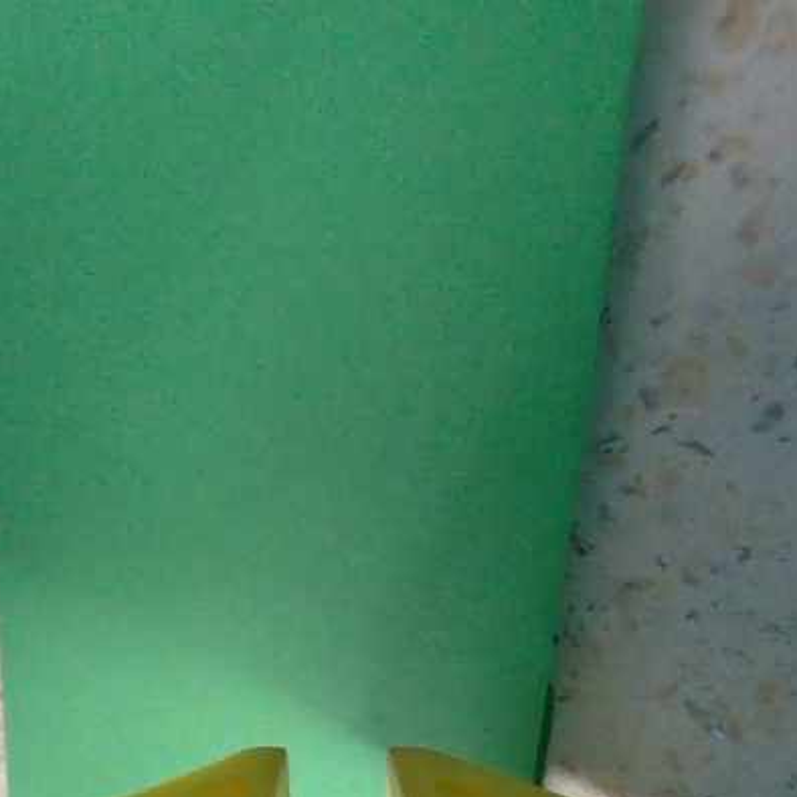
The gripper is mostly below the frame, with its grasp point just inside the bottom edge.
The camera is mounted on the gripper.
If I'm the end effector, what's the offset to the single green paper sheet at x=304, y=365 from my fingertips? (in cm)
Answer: 0.4 to the left, 4.1 up and 3.2 forward
